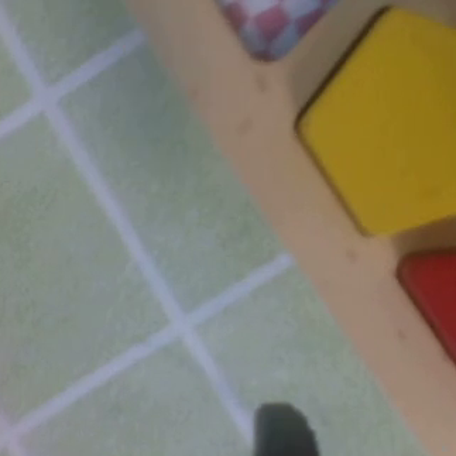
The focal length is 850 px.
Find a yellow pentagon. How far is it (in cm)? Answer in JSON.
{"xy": [418, 112], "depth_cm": 14.3}
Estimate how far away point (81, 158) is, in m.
0.15
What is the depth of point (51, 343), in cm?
15.8
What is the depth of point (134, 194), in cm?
15.3
